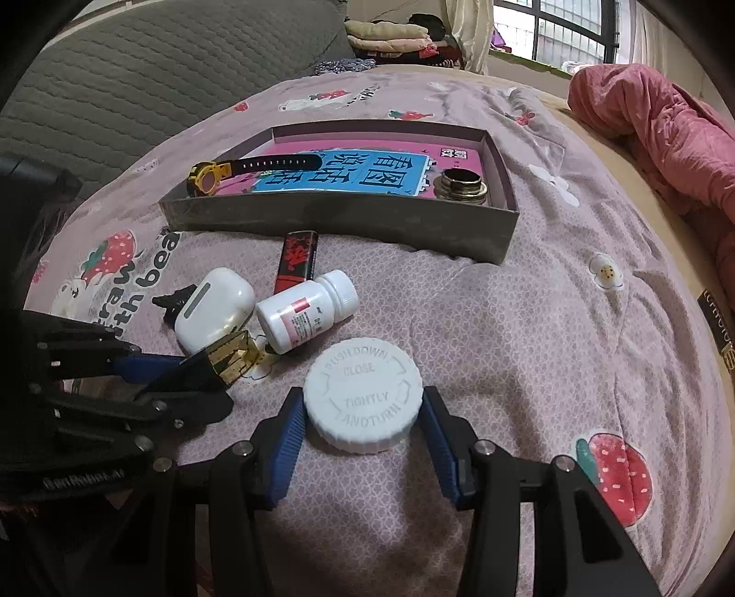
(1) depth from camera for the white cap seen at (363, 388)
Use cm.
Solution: 10.8
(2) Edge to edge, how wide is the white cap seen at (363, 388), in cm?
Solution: 4.7
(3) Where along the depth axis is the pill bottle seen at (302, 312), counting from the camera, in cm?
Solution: 12.3
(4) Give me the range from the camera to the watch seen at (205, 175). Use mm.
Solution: 223
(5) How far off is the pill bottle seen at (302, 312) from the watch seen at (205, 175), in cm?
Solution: 22.0
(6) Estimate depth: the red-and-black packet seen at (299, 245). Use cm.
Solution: 16.8
